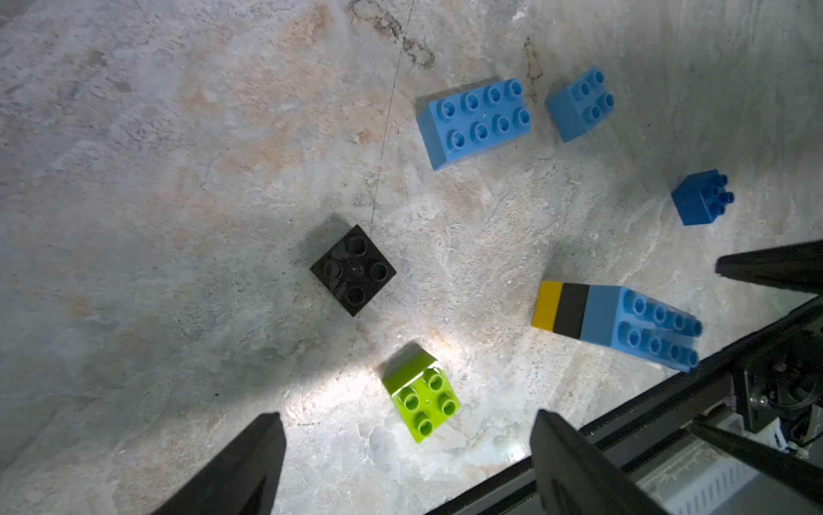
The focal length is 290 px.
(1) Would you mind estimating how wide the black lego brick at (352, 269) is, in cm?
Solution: 3.0 centimeters
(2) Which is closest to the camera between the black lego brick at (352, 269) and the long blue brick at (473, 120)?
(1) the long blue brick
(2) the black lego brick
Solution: 2
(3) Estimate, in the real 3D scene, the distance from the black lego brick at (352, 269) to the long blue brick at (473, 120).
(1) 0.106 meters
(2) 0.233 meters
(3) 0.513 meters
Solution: 1
